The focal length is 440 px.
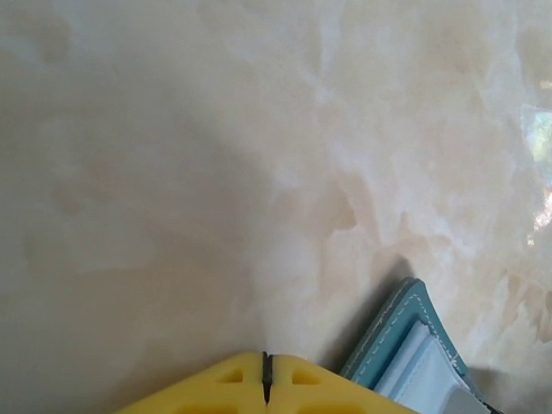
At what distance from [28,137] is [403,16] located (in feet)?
0.267

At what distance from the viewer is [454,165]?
123 millimetres

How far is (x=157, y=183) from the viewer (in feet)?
0.243

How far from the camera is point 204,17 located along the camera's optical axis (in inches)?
2.88

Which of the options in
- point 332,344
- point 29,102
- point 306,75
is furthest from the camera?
point 332,344

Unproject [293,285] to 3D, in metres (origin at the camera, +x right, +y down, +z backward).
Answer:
(0.004, 0.017, -0.097)

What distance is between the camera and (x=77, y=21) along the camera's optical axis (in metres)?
0.062

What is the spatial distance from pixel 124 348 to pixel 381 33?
8.3 centimetres

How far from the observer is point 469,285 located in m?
0.141

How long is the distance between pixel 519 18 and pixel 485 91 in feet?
0.080

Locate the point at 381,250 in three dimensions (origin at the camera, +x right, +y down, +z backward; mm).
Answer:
(27, 11, -112)

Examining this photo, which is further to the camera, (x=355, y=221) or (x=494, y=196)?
(x=494, y=196)

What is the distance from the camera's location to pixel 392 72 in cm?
10.2

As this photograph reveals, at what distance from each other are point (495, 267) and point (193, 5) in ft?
0.417

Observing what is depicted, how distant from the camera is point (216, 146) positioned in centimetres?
7.9

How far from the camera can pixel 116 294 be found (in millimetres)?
73

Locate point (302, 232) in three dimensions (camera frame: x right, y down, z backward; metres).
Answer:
(0.006, 0.005, -0.095)

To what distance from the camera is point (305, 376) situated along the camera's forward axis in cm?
8.0

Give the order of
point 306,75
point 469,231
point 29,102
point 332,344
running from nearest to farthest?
point 29,102, point 306,75, point 332,344, point 469,231

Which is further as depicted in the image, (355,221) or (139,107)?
(355,221)

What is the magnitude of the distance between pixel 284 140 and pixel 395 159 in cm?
3.4

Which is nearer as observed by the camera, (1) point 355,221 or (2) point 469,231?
(1) point 355,221

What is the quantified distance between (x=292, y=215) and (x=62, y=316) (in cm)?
4.7
